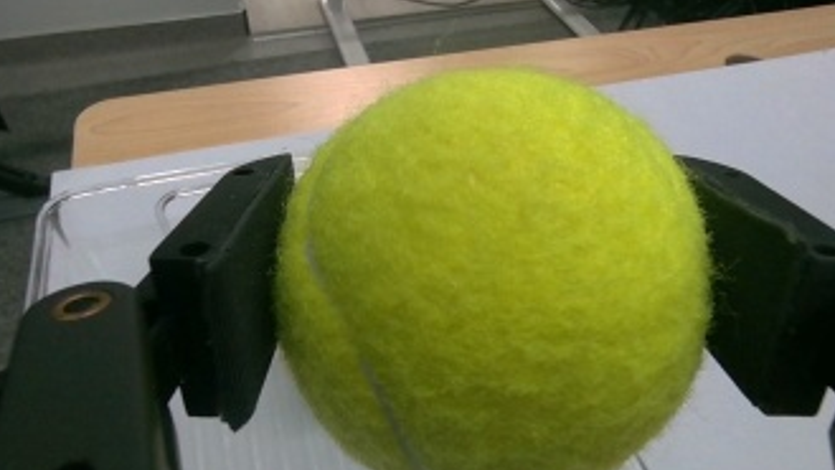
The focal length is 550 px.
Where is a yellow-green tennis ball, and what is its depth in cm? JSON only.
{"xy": [493, 273], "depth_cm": 7.2}
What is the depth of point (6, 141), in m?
1.310
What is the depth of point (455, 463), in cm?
7.8
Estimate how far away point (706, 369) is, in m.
0.260
